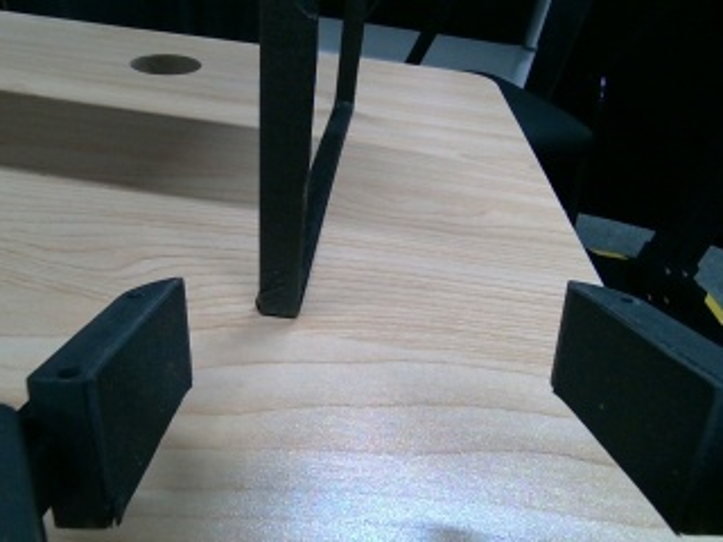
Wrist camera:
What distance separates point (x=380, y=263) from point (x=55, y=177)?
Options: 28.5 centimetres | 13.6 centimetres | 3.1 centimetres | 6.5 centimetres
Answer:
6.5 centimetres
Point (x=12, y=71): how much farther than point (x=55, y=177)?
Options: 7.1 centimetres | 12.4 centimetres | 4.0 centimetres
Answer:
4.0 centimetres
Point (x=683, y=247) further away than point (x=344, y=145)?
Options: No | Yes
Answer:
Yes
Is point (x=152, y=506) located more distant from the camera compared to point (x=380, y=263)?
Options: Yes | No
Answer:
No
Estimate, in the real 3D scene, the distance from point (x=218, y=66) to point (x=344, y=145).
Options: 6.7 centimetres | 17.2 centimetres | 27.7 centimetres | 10.7 centimetres
Answer:
6.7 centimetres
How far away from the viewer does point (x=218, y=66) sit?
Options: 15.7 centimetres | 8.9 centimetres
Answer:
15.7 centimetres
Distance between point (x=12, y=71) and point (x=152, y=506) please
Options: 13.9 centimetres | 7.2 centimetres
Answer:
13.9 centimetres
